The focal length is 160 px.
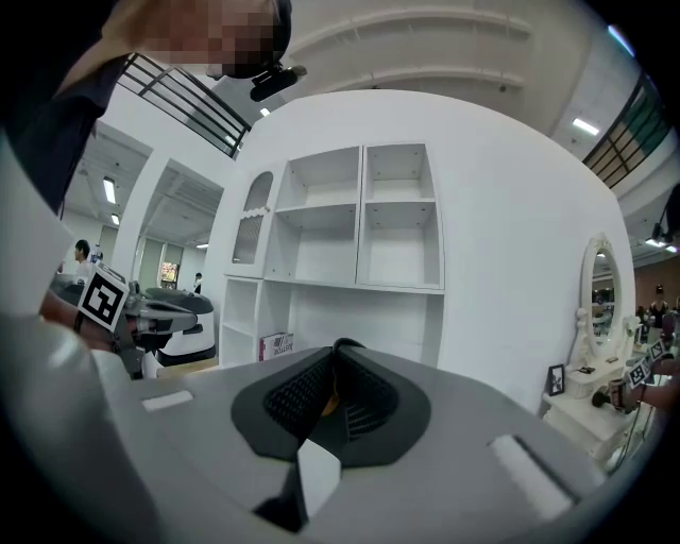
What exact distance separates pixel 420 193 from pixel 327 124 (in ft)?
3.380

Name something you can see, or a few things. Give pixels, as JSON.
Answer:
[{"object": "oval mirror", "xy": [599, 282]}]

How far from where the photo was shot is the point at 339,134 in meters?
0.997

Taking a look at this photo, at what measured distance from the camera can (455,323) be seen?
0.574 meters

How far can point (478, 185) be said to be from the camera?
0.607 meters

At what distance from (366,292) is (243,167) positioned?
76.08 inches

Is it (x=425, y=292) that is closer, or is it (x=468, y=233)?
(x=425, y=292)

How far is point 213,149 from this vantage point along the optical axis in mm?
1367

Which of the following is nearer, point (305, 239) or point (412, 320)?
point (412, 320)

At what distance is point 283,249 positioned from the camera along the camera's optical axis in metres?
0.774

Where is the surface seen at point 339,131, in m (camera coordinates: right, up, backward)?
(-0.004, 1.070, -1.007)

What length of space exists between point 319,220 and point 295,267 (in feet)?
0.998

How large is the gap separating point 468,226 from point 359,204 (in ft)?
1.696

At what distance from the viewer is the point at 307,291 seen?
90.6cm

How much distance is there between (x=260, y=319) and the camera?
64.1cm

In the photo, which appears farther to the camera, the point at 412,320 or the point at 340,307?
the point at 340,307

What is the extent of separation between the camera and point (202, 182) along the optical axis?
1.457m

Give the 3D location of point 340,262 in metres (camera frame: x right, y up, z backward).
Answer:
(0.002, 0.038, -0.819)
